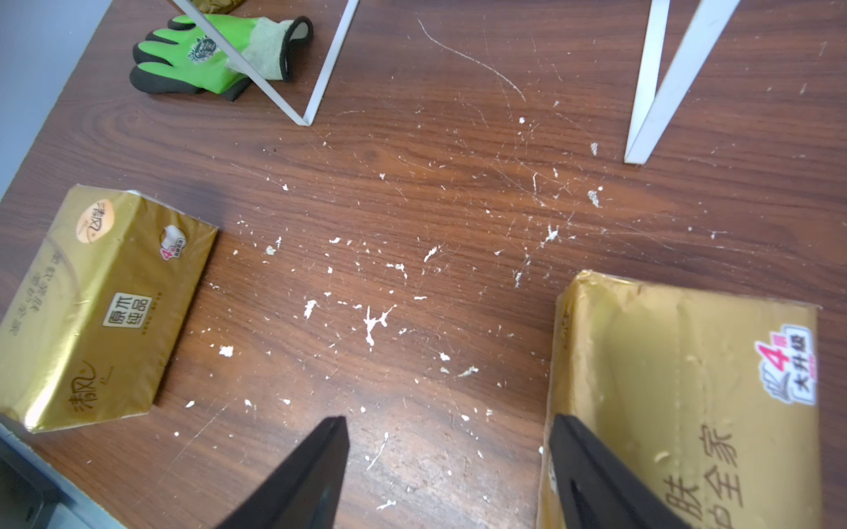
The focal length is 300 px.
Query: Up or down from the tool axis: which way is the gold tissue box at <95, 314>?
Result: down
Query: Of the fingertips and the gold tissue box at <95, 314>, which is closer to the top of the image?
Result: the gold tissue box at <95, 314>
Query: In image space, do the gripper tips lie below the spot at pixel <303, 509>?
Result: no
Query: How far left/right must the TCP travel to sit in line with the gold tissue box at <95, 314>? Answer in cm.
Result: left by 25.1
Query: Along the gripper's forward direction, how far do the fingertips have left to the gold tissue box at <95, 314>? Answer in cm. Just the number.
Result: 11.1
